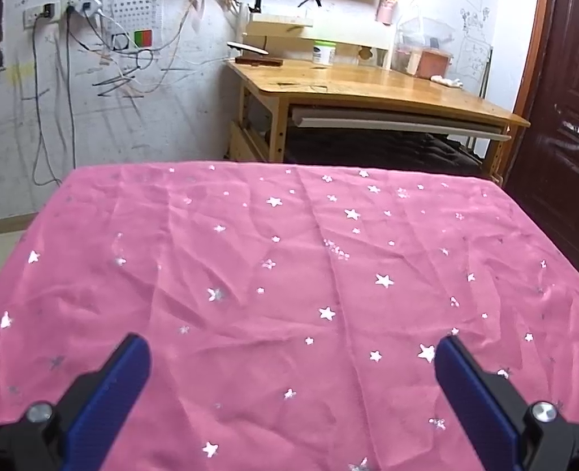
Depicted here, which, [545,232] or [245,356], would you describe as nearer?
[245,356]

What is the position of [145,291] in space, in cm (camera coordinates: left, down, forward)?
(10.1, 3.9, 22.6)

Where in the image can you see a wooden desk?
(371, 86)

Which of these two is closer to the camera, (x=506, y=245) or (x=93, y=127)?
(x=506, y=245)

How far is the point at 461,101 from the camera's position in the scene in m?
1.167

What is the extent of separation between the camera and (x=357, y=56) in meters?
1.503

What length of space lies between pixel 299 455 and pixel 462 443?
0.302 ft

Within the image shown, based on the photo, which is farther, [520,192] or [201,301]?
[520,192]

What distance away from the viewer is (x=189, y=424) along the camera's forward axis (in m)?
0.153

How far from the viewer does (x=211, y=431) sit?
15.2 cm

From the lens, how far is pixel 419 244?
0.311 meters

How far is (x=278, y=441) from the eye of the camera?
15.2 centimetres

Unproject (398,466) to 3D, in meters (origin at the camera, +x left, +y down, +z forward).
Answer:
(-0.055, 0.116, 0.142)

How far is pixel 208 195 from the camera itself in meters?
0.340

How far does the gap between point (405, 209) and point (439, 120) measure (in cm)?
87.7

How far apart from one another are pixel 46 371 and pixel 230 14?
1.461 m

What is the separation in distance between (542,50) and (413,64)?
2.800ft

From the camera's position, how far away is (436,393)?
7.11 inches
